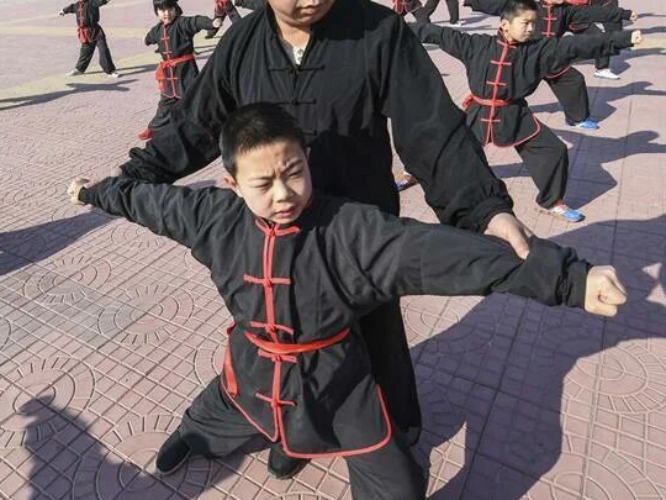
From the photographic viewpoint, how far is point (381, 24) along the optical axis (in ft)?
6.23

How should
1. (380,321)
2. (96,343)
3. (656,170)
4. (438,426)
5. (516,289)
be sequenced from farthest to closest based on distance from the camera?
(656,170), (96,343), (438,426), (380,321), (516,289)

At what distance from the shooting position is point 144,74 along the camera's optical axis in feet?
36.5

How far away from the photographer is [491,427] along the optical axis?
3.04m

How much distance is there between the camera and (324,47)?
6.13 ft

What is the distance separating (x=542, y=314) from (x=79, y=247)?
381 cm

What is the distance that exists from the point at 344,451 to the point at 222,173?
479 centimetres

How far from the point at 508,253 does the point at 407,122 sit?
60 centimetres

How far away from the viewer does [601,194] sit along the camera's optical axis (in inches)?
221

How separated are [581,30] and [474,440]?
753 centimetres

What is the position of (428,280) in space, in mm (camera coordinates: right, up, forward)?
(273, -86, 1698)

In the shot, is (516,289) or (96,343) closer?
(516,289)

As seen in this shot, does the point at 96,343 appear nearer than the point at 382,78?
No

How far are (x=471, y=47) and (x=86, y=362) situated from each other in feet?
13.9

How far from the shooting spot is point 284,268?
192 cm

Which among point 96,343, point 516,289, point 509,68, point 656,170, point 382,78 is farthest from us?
point 656,170

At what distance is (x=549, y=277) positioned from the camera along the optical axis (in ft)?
4.92

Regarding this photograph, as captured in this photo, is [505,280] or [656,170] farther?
[656,170]

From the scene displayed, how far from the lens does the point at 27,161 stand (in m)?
6.80

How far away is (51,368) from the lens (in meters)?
3.37

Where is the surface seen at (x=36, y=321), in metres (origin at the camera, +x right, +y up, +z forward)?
(-2.17, -0.52, 3.80)

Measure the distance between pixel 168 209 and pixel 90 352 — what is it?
1977 millimetres

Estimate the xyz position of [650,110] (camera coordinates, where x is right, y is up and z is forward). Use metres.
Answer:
(4.17, 1.90, 7.90)
